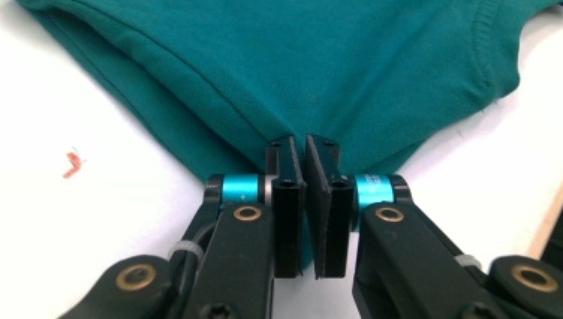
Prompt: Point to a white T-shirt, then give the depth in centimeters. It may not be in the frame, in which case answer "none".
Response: none

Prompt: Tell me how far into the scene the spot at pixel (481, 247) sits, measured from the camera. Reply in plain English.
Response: Relative to the camera, the spot at pixel (481, 247) sits at a depth of 13 cm.

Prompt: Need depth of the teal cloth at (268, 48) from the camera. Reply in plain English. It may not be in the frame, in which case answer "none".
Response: The teal cloth at (268, 48) appears at a camera distance of 16 cm.

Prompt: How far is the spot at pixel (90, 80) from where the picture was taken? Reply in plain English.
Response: Seen from the camera, the spot at pixel (90, 80) lies at a depth of 14 cm.

